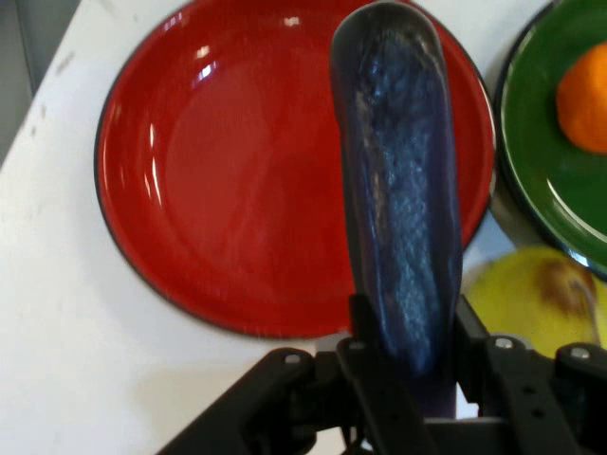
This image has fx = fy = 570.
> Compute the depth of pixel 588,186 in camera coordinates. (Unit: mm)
359 mm
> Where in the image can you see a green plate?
531,132
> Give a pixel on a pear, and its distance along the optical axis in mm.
541,299, 268 mm
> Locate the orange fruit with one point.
586,94
